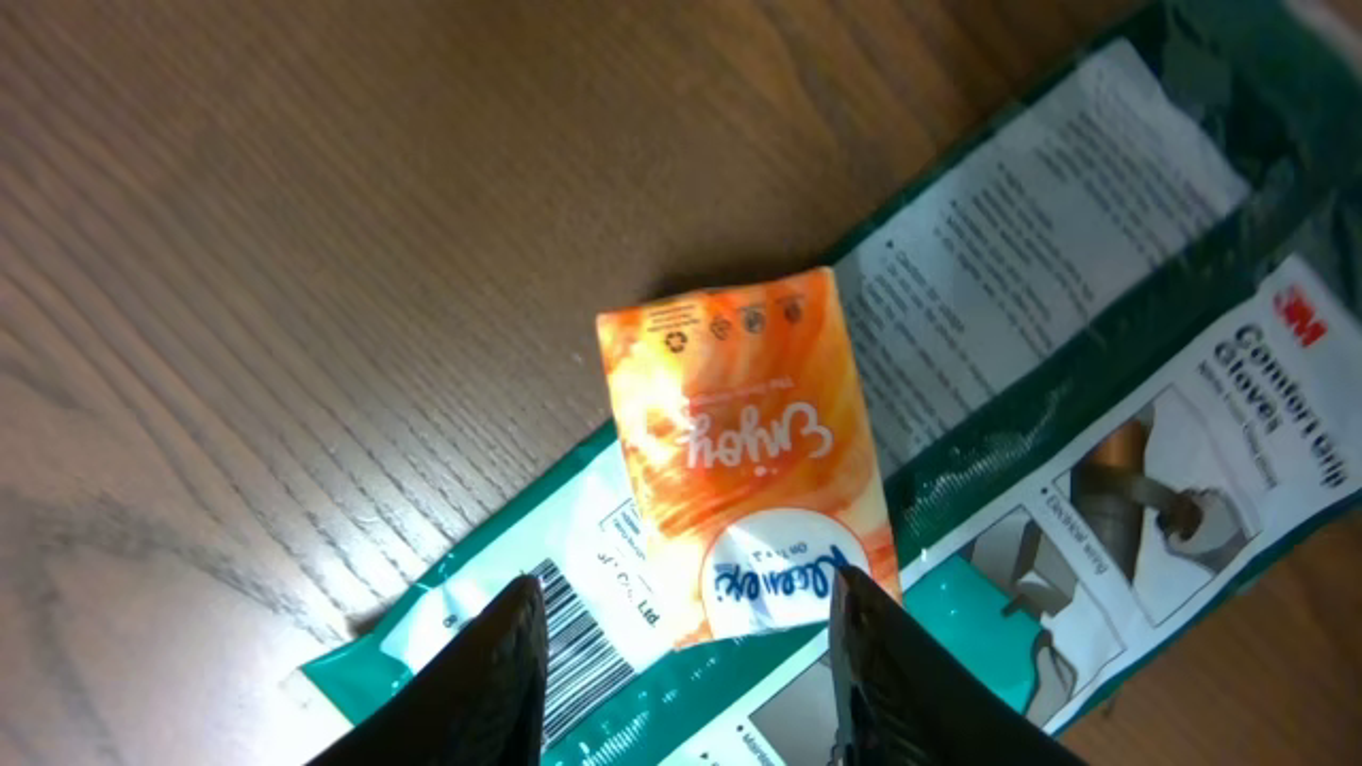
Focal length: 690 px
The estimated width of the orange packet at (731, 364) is 5.3 cm.
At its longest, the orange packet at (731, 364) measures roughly 7.6 cm.
